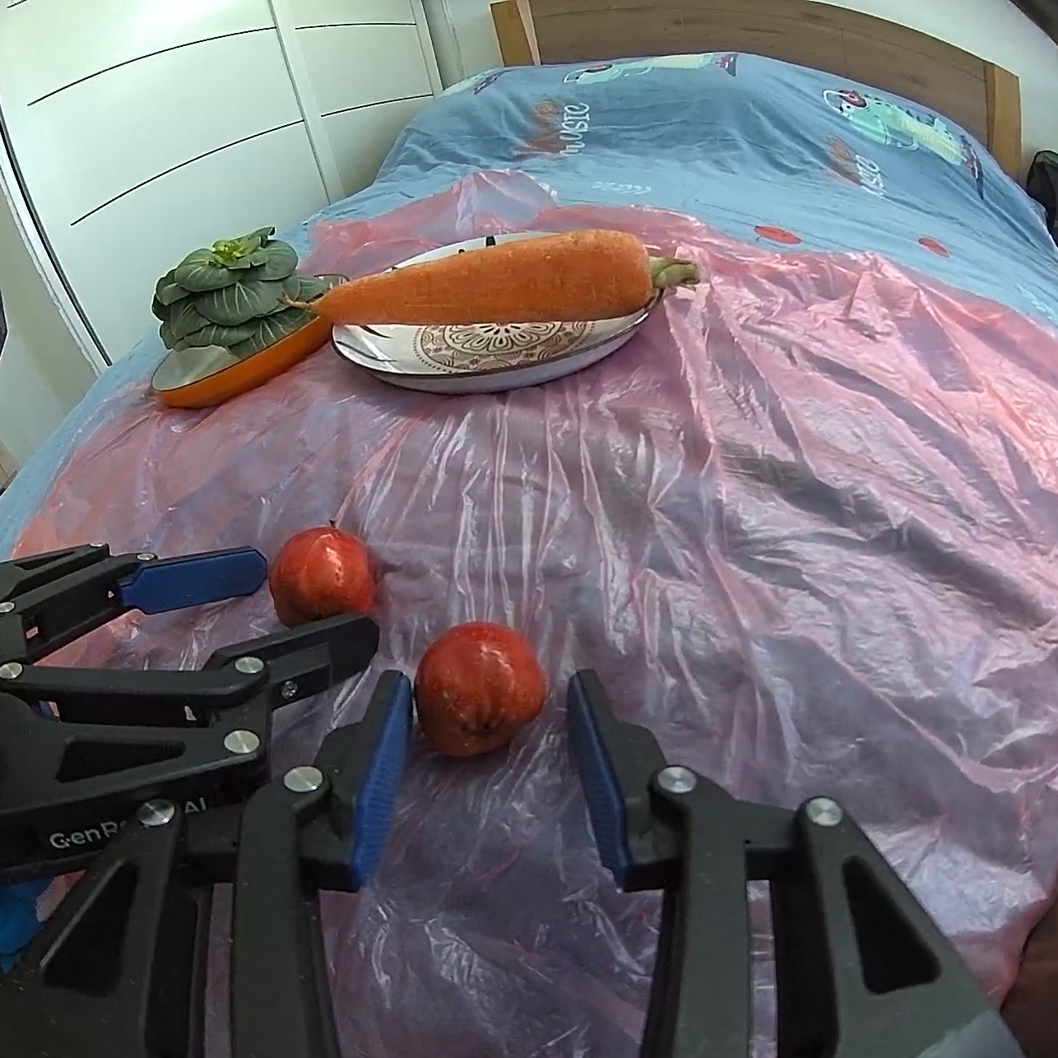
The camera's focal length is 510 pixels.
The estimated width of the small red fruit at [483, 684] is 0.030 m.
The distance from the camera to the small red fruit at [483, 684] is 0.108 m.
